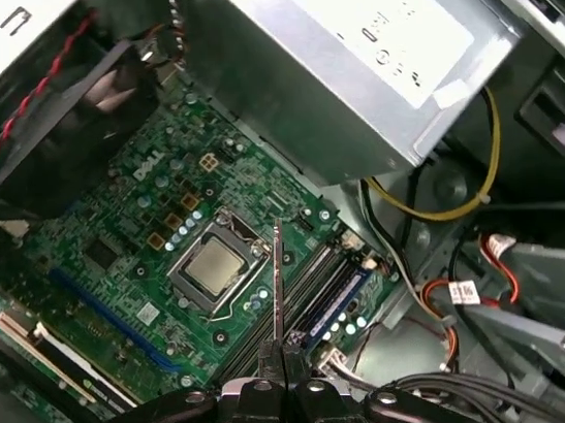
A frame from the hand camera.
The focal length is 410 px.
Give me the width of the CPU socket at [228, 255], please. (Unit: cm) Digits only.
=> 6.7
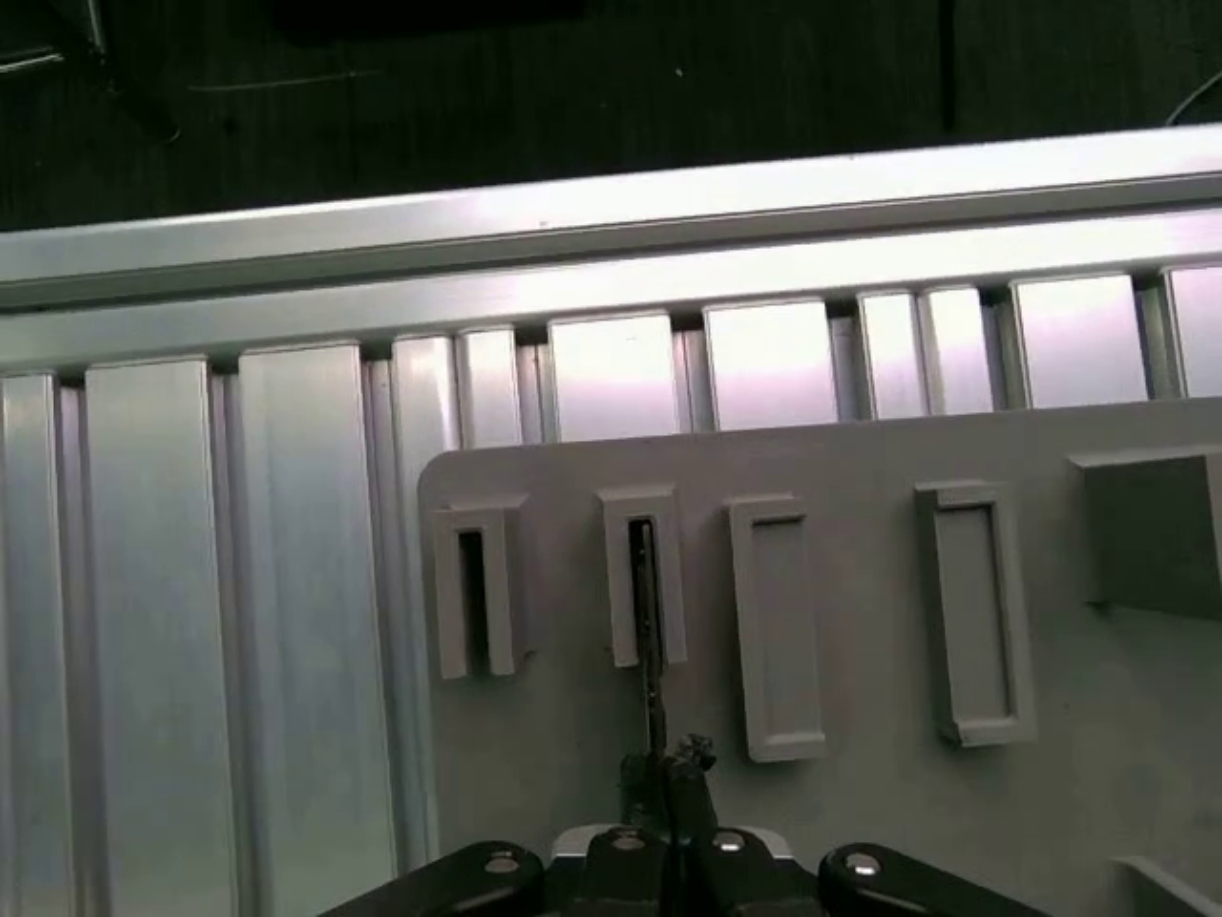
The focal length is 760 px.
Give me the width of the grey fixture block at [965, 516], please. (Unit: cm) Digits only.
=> 2.0
